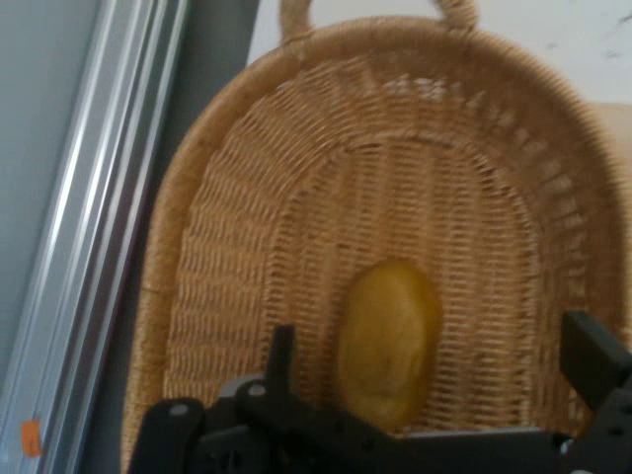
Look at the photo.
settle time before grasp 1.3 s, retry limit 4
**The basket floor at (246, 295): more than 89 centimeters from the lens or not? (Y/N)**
N.

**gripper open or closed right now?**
open

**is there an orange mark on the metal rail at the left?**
Yes, there's a small orange mark near its lower end.

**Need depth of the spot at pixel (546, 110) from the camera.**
About 31.4 centimeters.

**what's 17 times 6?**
102

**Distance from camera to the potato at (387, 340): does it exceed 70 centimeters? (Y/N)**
N.

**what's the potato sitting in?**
a wicker basket

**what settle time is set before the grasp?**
1.3 s

